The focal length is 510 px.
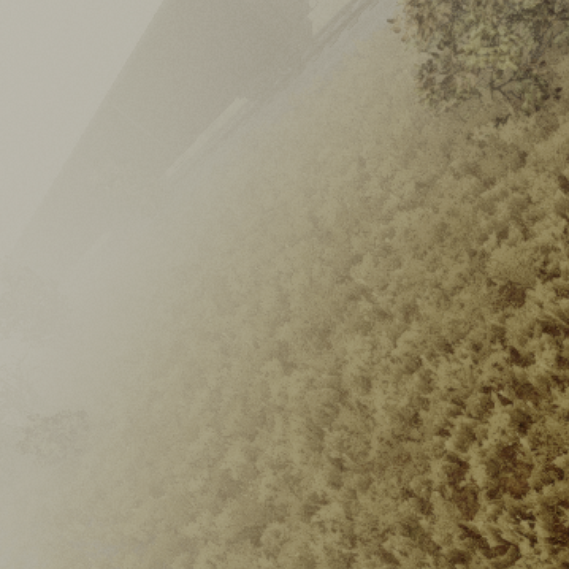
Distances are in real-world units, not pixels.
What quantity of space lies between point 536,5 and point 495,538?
23.0 feet

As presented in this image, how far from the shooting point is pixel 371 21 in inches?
714

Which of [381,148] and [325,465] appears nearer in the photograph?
[325,465]

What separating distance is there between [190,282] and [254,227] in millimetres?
3299

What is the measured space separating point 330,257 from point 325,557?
22.0 feet

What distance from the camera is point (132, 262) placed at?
97.6 ft

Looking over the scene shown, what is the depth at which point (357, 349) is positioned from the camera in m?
8.15

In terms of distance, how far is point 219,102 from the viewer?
23.6 m

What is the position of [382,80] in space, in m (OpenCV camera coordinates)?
(2.72, -5.29, 14.37)

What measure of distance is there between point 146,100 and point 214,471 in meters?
20.1

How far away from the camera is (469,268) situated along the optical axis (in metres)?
7.05

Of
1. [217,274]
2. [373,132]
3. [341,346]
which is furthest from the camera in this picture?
[217,274]

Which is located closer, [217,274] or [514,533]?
[514,533]

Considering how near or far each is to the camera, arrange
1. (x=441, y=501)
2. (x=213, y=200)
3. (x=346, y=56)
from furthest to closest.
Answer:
1. (x=213, y=200)
2. (x=346, y=56)
3. (x=441, y=501)

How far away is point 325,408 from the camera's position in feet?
25.9

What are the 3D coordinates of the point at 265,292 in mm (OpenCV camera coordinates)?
(-375, 255, 11902)

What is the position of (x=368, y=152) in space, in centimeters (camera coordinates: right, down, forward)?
(199, -290, 1208)

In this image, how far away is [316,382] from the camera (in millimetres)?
8802

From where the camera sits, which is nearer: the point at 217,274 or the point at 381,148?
the point at 381,148

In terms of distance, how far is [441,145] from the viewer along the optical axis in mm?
10030

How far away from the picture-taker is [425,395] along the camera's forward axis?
6592 mm

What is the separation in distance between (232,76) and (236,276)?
1081 cm

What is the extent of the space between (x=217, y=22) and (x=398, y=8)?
23.0 feet
